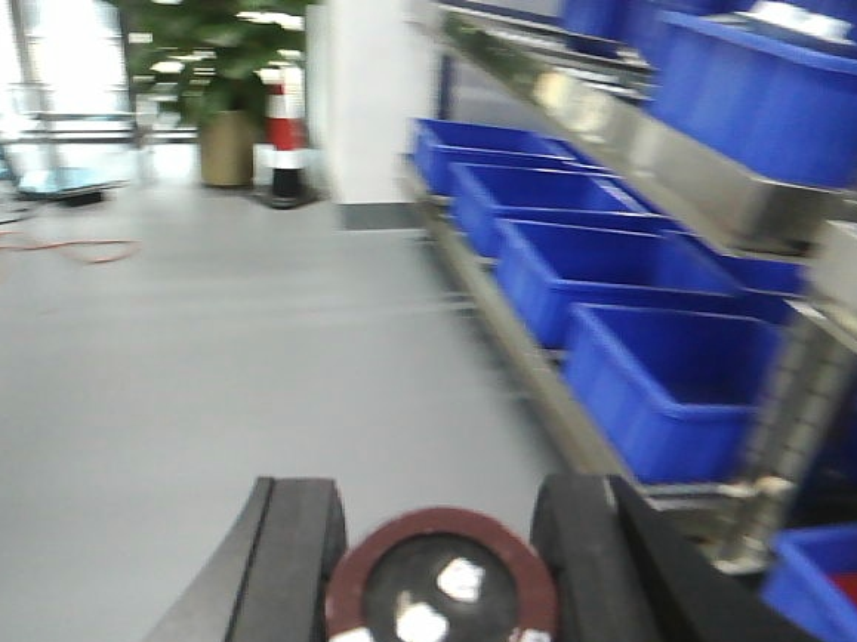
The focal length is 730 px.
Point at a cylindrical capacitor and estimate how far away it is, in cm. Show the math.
Location: (443, 613)
Edge pixels: (324, 608), (557, 608)
Size in the image = 557 - 324 = 233 px
Actual size ~ 3.1 cm
Distance = focal length * actual size / size in the image = 730 * 3.1 / 233 = 9.7 cm
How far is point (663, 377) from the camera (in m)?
1.642
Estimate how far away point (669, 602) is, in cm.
9.0
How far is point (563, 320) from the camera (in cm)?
165.8
